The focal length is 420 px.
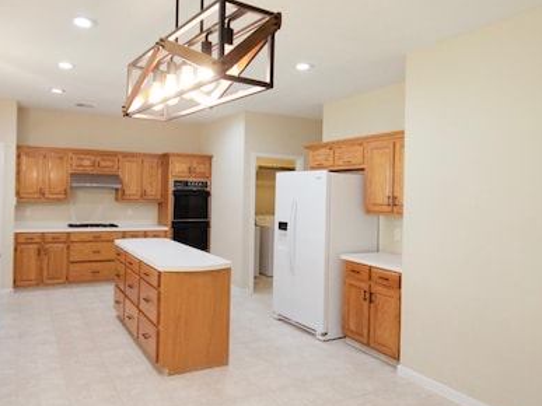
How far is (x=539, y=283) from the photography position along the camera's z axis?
113 inches

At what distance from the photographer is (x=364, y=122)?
5075 mm

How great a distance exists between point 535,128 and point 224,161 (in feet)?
15.1

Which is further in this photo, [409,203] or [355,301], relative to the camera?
[355,301]

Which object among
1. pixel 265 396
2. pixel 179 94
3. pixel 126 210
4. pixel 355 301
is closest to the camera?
pixel 179 94

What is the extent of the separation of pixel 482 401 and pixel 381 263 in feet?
4.31

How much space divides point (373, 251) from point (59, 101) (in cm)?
470

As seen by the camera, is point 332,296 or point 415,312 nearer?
point 415,312

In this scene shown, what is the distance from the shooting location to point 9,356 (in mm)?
3626

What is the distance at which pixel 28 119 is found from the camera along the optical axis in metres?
6.28

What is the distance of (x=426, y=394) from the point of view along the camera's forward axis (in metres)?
3.45

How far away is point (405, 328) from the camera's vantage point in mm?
3724

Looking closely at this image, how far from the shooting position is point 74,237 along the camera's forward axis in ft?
20.2

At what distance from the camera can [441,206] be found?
3431 mm

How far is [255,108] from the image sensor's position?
6013 mm

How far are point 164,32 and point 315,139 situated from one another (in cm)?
403

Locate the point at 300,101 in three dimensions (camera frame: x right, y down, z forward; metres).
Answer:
(0.37, -1.36, 5.58)

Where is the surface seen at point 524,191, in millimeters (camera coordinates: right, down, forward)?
(1651, -86, 2927)

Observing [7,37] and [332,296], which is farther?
[332,296]

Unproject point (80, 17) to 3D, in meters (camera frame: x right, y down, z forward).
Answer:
(-1.38, -1.34, 2.86)

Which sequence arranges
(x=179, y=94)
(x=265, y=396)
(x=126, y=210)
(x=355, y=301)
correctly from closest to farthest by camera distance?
(x=179, y=94) < (x=265, y=396) < (x=355, y=301) < (x=126, y=210)

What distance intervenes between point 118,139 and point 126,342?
3.99 meters

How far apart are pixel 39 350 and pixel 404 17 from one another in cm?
414
